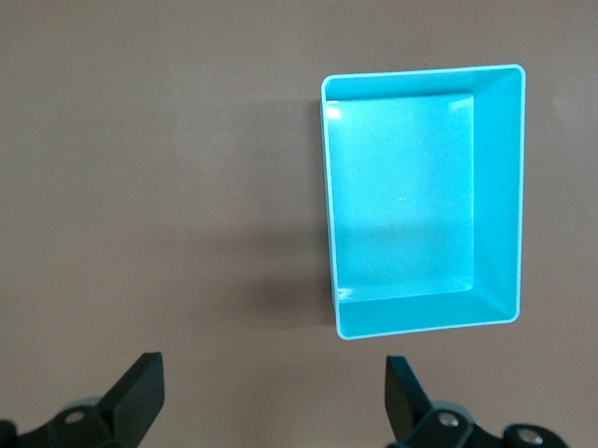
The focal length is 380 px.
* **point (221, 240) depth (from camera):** 55.1 cm.
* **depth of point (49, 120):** 51.6 cm.
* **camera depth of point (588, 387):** 61.9 cm.
